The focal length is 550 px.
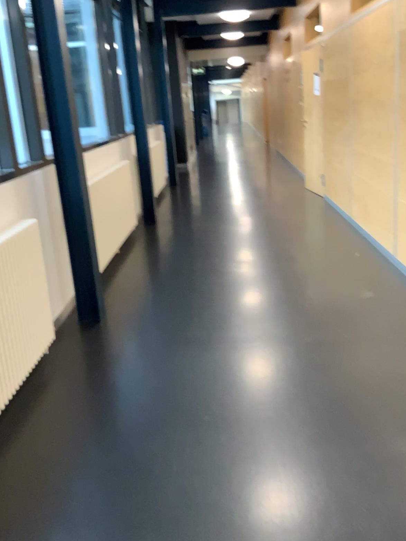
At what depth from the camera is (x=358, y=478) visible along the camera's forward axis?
212 cm

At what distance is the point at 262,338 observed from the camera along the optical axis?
3382 millimetres

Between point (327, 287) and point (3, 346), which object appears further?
point (327, 287)

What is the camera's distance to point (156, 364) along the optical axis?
3183mm

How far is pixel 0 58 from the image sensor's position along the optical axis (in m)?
3.21

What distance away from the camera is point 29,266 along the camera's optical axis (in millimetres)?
3046

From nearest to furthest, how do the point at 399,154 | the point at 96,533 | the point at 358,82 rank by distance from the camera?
1. the point at 96,533
2. the point at 399,154
3. the point at 358,82

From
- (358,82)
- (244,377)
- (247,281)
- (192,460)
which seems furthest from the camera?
(358,82)

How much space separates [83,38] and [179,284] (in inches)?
77.2

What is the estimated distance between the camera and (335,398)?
2667 millimetres

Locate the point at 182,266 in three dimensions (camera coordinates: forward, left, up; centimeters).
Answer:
(487, 18, 4)

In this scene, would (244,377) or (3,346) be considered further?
(244,377)

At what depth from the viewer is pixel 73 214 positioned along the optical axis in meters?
3.70

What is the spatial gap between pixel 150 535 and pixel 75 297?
2.16 metres

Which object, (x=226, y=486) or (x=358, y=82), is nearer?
(x=226, y=486)

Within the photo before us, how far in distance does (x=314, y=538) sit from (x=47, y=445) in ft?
4.05

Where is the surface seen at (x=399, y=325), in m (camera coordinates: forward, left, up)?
(3.47, -1.24, -0.35)

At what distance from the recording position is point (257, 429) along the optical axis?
2492mm

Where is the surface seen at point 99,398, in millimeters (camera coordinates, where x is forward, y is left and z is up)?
(2859, 526, -648)

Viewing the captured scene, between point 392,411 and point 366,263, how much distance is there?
218 centimetres

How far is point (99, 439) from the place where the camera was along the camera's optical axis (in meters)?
2.52

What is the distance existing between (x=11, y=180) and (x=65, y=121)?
0.65m

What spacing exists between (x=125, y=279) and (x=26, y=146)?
1.50m
